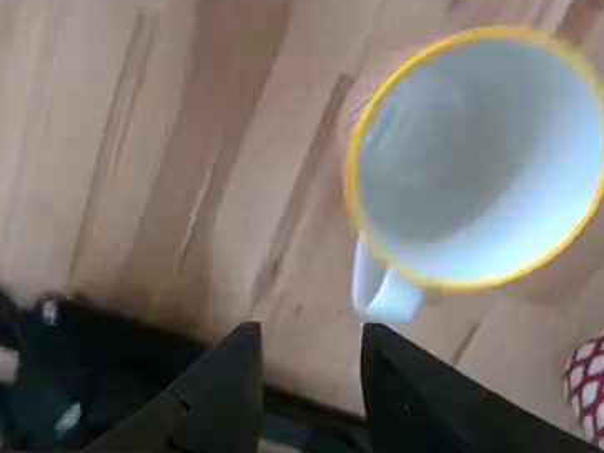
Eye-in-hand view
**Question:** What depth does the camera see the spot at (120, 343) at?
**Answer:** 28.1 centimeters

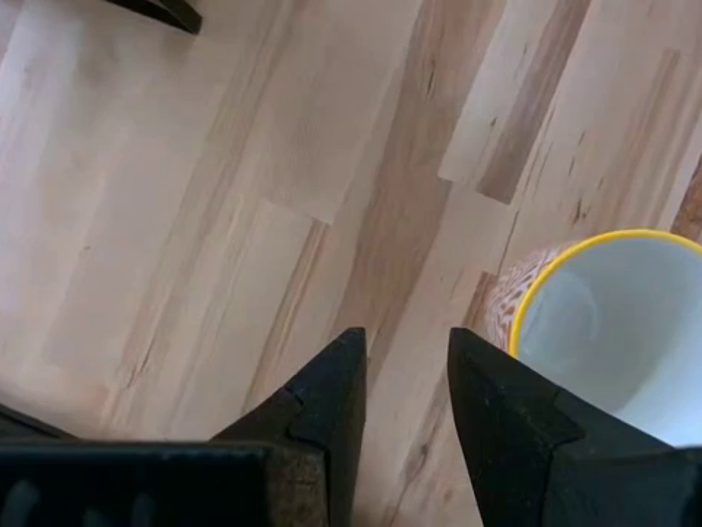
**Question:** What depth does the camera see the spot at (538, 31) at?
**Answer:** 26.2 centimeters

